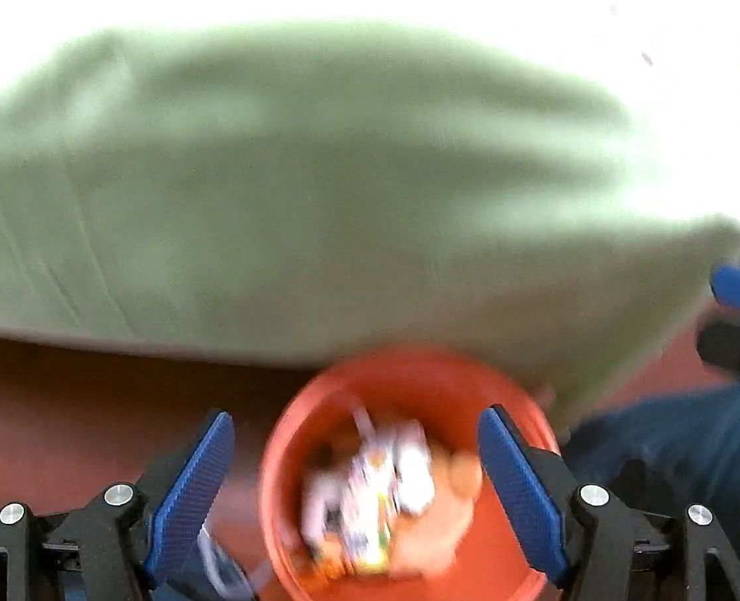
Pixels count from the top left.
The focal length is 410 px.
Of the spot at x=67, y=68 and the spot at x=111, y=228, the more remote from the camera is the spot at x=111, y=228.
Along the camera's viewing axis, the spot at x=117, y=470 is 467 mm out.
The spot at x=609, y=314 lies at roughly 257 mm from the camera.
In the comparison between the spot at x=439, y=497 and the spot at x=467, y=104, the closer to the camera is the spot at x=467, y=104.
In this image, the depth of the spot at x=53, y=502 is roughly 421 mm.
